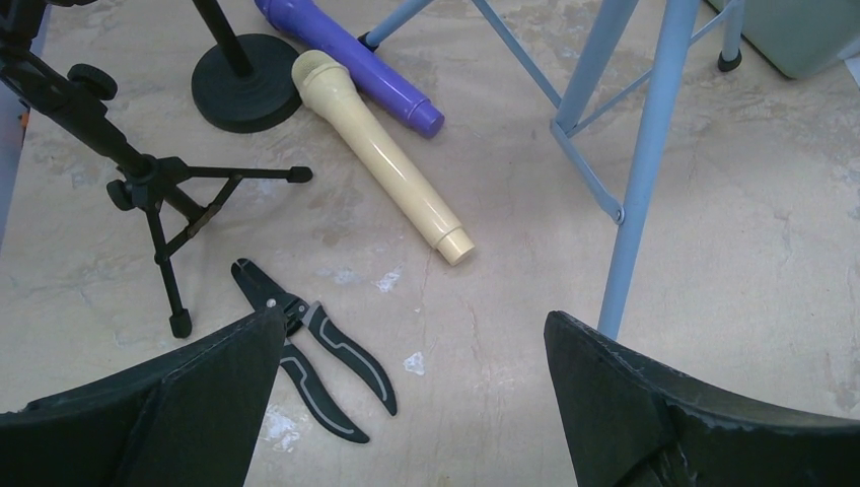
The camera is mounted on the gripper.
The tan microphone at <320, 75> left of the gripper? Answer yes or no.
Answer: Yes.
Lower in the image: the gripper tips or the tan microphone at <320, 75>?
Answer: The gripper tips.
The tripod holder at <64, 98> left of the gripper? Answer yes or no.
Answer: Yes.
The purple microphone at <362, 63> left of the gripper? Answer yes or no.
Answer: Yes.
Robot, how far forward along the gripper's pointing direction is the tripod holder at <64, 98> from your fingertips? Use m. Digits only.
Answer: 0.121
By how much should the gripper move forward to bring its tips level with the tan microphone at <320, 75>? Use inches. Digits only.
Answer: 11.1
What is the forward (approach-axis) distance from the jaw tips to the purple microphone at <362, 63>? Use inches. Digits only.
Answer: 12.3
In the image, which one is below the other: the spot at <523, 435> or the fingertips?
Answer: The spot at <523, 435>.
